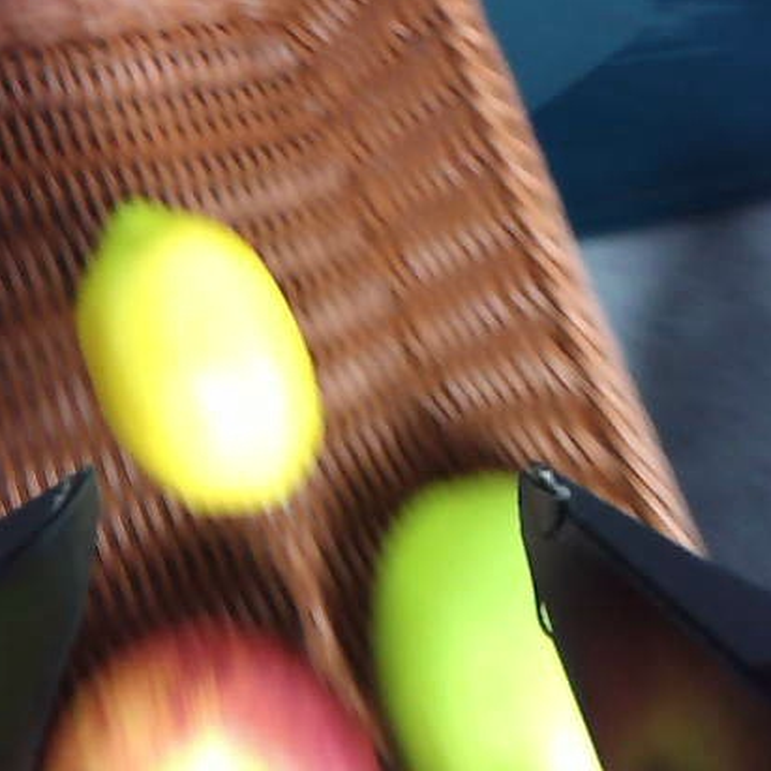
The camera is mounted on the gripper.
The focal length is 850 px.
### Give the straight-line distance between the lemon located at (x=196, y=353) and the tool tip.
84mm.

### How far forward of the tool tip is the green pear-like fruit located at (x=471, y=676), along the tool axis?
44mm.

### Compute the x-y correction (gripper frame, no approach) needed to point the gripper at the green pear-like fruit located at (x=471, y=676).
Right 34mm; down 68mm.

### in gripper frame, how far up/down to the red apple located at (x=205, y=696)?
Down 61mm.

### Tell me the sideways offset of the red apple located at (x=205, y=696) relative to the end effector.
Left 23mm.

